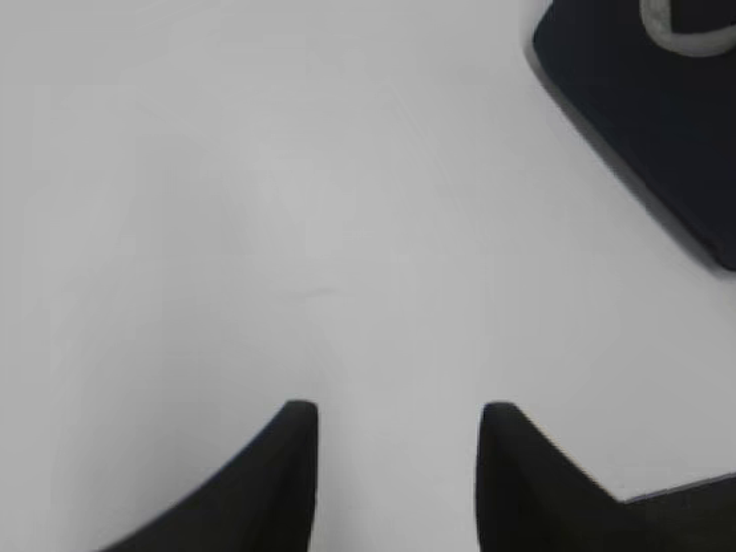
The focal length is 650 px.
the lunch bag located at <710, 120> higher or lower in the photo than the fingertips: Higher.
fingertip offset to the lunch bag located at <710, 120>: Right: 0.19 m / up: 0.03 m / forward: 0.31 m.
